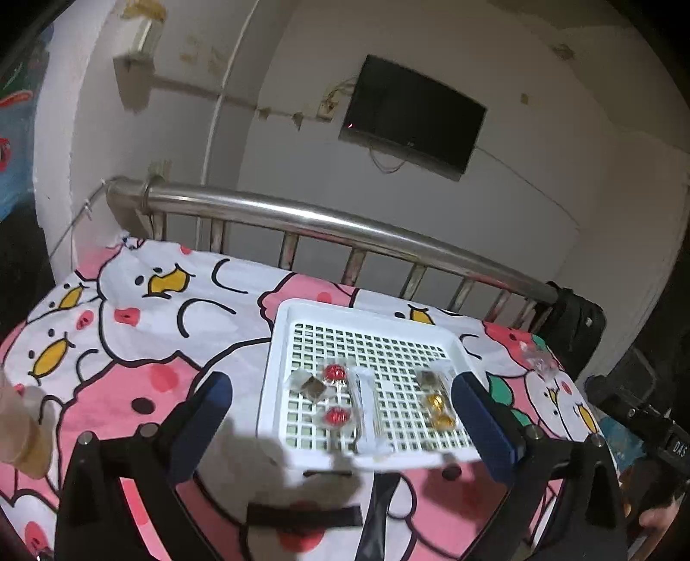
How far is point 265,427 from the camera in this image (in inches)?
8.72

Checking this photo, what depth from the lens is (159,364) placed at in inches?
9.91

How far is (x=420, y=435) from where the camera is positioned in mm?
284

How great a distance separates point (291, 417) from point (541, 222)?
214.5cm

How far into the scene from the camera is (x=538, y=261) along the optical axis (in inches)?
67.31

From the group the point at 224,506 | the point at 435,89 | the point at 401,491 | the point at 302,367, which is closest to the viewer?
the point at 224,506

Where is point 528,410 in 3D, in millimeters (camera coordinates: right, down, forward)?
(353, 212, 376)

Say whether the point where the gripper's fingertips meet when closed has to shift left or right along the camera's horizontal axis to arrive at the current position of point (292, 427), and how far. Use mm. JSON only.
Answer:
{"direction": "left", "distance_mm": 51}

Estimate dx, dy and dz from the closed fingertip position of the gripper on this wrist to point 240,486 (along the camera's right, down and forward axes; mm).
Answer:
(-93, 140, 57)

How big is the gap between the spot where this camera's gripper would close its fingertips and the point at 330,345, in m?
0.253

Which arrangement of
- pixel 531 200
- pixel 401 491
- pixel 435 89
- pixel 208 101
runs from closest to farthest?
pixel 401 491 < pixel 208 101 < pixel 435 89 < pixel 531 200

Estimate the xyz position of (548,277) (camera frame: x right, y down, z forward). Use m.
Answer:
(1.813, -0.179, 1.796)

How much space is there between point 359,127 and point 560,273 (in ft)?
6.858

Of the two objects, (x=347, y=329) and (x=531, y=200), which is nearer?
(x=347, y=329)

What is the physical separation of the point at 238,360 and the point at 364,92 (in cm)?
136.8

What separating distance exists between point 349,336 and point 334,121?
1.282 metres

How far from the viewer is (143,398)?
0.212 metres

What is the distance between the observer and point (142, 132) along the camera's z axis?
1.253ft

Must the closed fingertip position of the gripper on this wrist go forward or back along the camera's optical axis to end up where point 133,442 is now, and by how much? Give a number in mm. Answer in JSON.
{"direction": "back", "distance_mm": 77}

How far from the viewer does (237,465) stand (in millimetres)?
203

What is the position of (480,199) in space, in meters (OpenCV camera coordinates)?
(0.897, -0.634, 1.457)

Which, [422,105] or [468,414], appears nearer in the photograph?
[468,414]

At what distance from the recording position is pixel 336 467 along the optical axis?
0.206 m

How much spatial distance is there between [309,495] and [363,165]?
148.7 cm

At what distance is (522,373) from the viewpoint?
0.467 meters

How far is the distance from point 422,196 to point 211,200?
4.403 feet
